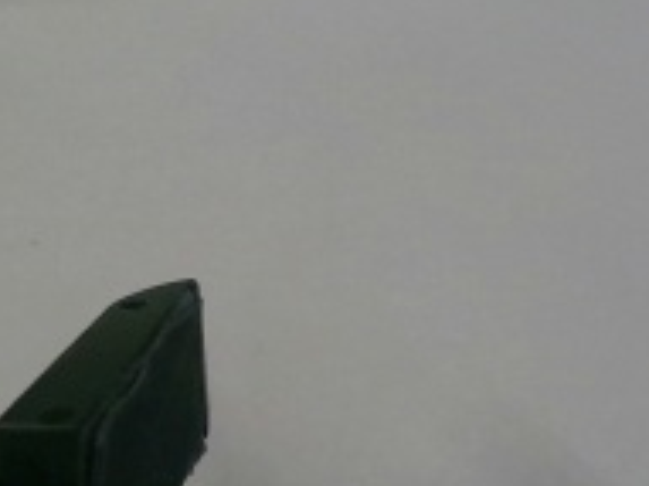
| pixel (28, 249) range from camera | 0.187 metres |
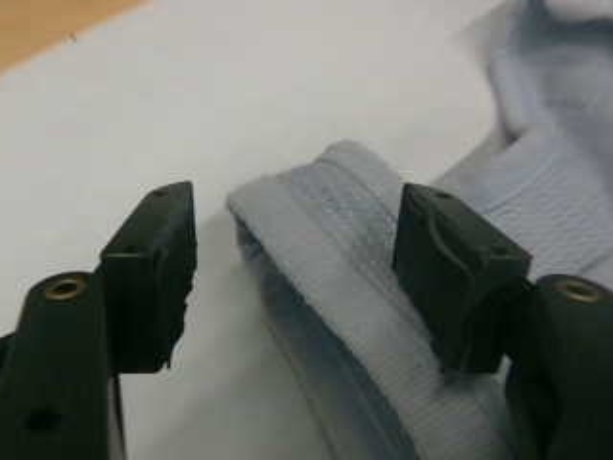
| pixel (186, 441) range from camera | 0.115 metres |
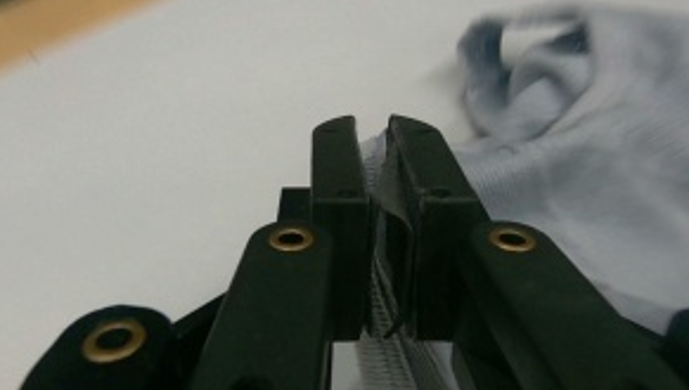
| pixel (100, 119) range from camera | 0.259 metres |
